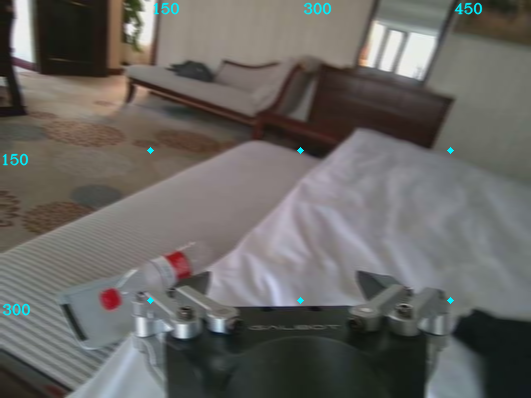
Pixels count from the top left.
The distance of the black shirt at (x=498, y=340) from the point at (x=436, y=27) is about 328 cm.
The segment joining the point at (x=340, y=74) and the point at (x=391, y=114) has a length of 57 cm.
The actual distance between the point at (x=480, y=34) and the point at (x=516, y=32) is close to 26 cm.
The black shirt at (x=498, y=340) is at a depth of 39 cm.
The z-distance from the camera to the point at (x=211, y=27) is 355 cm.
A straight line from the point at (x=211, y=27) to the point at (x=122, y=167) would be 229 cm long.
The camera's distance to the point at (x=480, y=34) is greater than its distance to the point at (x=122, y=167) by 77 cm.
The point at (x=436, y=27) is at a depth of 289 cm.
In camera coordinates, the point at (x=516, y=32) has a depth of 273 cm.
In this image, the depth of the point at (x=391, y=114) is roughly 285 cm.
